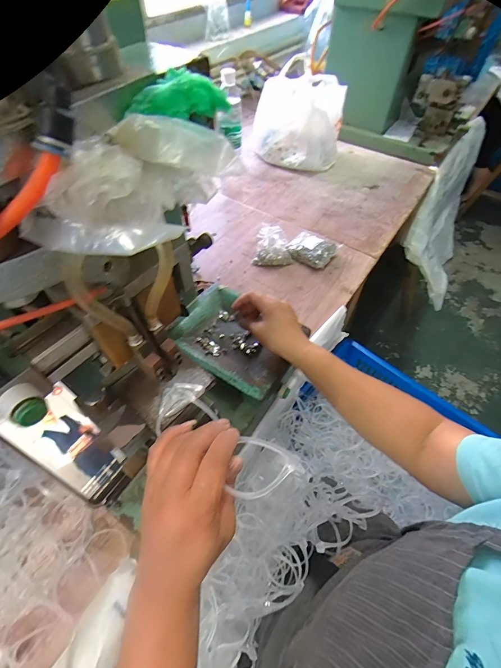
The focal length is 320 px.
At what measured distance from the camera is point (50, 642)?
1.138 feet

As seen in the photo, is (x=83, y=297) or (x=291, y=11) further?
(x=291, y=11)

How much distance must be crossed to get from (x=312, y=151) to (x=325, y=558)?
940mm

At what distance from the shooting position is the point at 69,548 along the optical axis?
0.393 meters

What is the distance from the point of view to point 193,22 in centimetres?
104.3

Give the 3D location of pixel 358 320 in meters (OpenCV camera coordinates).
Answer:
(0.497, -0.063, 1.490)

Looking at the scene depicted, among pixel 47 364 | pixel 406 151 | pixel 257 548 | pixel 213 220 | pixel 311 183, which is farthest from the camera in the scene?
pixel 406 151

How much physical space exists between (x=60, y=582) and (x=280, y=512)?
0.939 ft

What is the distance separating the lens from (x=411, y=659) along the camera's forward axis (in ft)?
0.667

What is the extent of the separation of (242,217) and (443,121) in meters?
0.624

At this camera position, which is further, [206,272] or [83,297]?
[206,272]

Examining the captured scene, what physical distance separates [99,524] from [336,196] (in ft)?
2.866

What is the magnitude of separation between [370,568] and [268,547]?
0.690 ft

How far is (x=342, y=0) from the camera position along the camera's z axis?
886 mm

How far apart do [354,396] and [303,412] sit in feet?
1.387

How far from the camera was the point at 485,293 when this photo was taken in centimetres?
178.9

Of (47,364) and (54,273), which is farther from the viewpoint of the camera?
(47,364)

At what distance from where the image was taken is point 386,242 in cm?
74.1

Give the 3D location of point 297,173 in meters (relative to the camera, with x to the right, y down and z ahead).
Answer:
(0.134, -0.456, 0.918)

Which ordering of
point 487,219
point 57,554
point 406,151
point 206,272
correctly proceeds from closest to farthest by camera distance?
point 57,554 → point 206,272 → point 406,151 → point 487,219

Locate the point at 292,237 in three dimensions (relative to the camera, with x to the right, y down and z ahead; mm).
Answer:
(102, -237, 793)

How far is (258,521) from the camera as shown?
0.453 meters

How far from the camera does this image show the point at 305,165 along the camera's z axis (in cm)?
89.5
